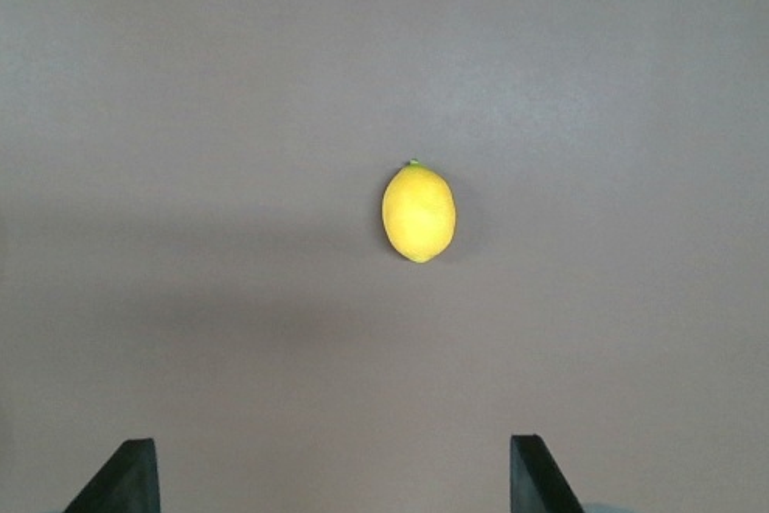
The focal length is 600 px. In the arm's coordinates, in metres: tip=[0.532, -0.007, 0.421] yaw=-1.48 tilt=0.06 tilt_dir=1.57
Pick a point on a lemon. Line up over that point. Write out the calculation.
Lemon: at (417, 213)
Spot straight below the gripper: (385, 240)
Error right in the image ≈ 0.030 m
Error up in the image ≈ 0.030 m
Image right, in the arm's axes = (cos(yaw), sin(yaw)) = (cos(-1.48), sin(-1.48)) = (0.091, -0.996)
Image up, in the arm's axes = (-sin(yaw), cos(yaw)) = (0.996, 0.091)
Move = error right · image right + error up · image up = 0.030 · (0.091, -0.996) + 0.030 · (0.996, 0.091) = (0.033, -0.027) m
New position = tip + move = (0.532, -0.007) + (0.033, -0.027) = (0.565, -0.034) m
Length of the move = √(0.033² + (-0.027)²) = 0.043 m
Lined up before moving (within 0.02 m)? 0.043 ≥ 0.02, so no
